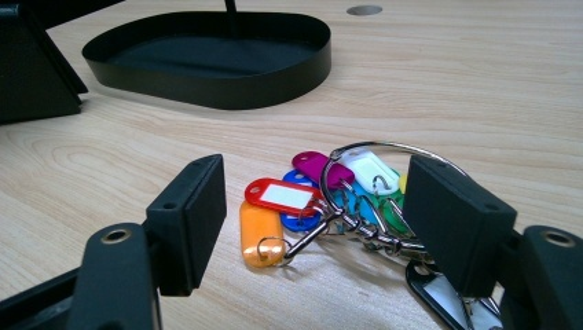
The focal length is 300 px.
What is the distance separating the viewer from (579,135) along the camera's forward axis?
18.8 cm

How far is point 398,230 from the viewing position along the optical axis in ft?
0.448

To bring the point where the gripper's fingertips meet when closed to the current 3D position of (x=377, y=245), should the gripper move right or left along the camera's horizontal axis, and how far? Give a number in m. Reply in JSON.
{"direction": "right", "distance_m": 0.032}

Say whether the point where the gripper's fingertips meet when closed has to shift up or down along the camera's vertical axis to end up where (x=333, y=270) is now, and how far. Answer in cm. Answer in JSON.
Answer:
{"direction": "down", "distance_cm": 4.3}

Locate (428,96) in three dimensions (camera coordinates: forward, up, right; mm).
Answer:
(239, 54, 110)

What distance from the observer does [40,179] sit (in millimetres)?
214

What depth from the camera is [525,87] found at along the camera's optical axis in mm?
234

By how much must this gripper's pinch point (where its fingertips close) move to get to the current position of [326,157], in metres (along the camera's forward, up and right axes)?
(0.076, 0.011, 0.014)

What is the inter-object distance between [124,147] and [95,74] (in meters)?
0.146

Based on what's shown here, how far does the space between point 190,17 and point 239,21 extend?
85 millimetres

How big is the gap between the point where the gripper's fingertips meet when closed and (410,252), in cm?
5.6

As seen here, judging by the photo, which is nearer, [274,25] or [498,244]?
[498,244]

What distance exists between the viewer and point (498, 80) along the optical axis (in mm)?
246

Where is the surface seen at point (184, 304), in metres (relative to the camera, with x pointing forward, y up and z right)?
(0.135, -0.064, -0.048)

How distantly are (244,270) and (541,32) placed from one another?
0.371 metres

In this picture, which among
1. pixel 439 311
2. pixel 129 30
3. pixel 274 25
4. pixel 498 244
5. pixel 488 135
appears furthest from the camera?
pixel 129 30

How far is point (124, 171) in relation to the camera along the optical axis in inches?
8.29

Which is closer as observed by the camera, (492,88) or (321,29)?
(492,88)

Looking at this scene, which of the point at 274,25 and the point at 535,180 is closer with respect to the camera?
the point at 535,180

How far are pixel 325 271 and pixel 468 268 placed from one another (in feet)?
0.256

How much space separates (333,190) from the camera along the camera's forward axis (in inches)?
6.33

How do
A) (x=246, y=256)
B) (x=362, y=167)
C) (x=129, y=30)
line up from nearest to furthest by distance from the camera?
(x=246, y=256), (x=362, y=167), (x=129, y=30)

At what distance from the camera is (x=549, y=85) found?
0.231 meters

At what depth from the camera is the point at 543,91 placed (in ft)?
0.744

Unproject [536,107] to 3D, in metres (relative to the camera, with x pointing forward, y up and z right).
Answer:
(0.213, 0.041, 0.176)

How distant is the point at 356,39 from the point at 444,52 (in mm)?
96

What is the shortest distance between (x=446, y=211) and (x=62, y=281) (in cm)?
9.0
